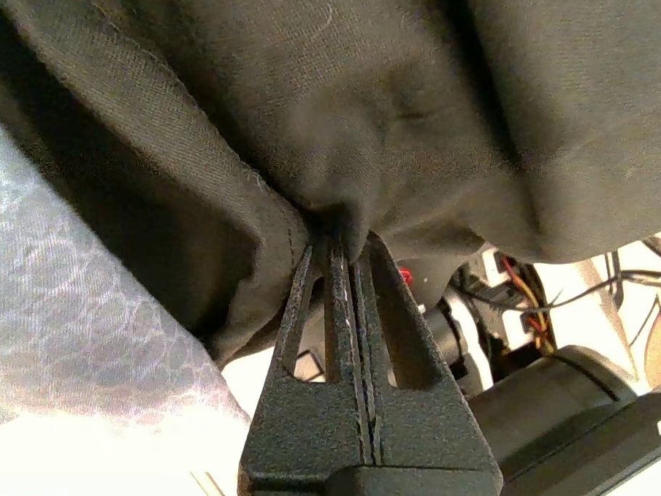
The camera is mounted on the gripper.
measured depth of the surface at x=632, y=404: 12.2 inches
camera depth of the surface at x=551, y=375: 14.6 inches
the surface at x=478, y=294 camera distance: 24.3 inches
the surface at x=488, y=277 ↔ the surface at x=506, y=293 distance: 1.2 inches
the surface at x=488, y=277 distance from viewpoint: 24.7 inches
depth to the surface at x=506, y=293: 24.3 inches
